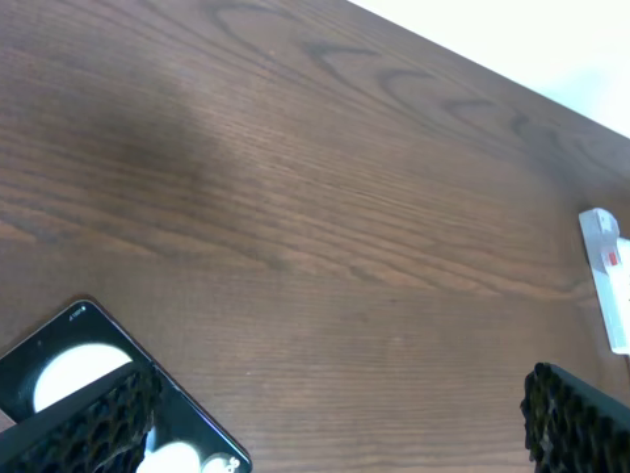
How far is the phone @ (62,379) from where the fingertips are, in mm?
approximately 237 millimeters
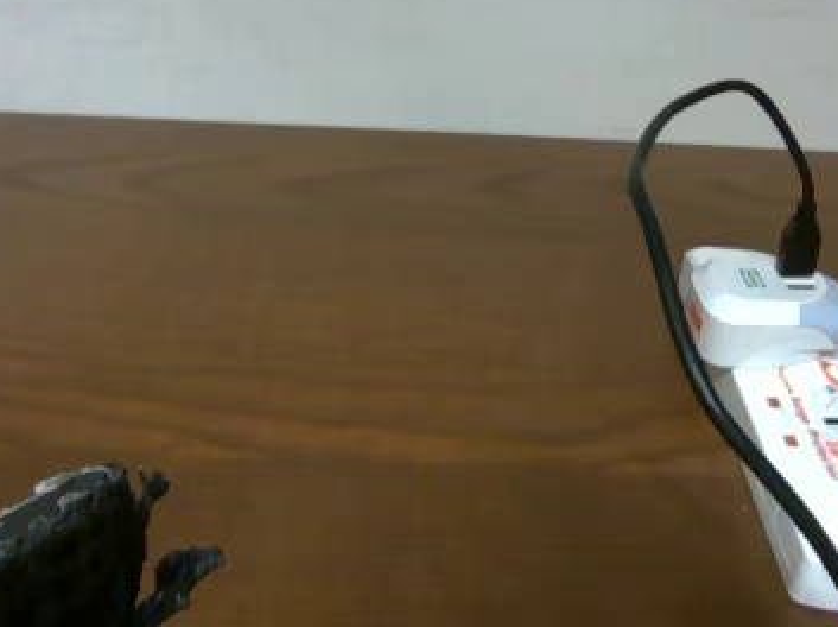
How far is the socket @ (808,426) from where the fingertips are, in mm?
approximately 250 millimeters
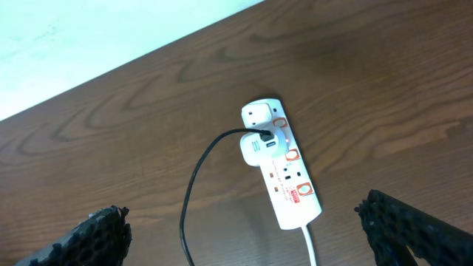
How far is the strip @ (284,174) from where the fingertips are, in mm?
approximately 282 millimeters
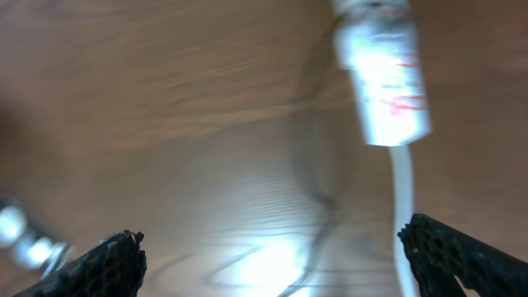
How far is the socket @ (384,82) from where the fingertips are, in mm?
approximately 304 millimeters
